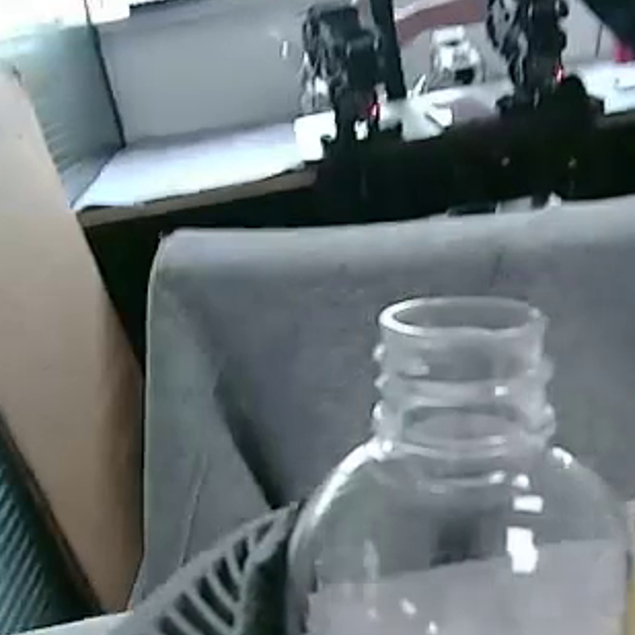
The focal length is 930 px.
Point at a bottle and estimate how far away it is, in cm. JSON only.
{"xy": [463, 557], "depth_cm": 10.3}
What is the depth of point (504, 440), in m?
0.105
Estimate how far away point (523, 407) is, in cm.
10.6
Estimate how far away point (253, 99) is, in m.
2.349
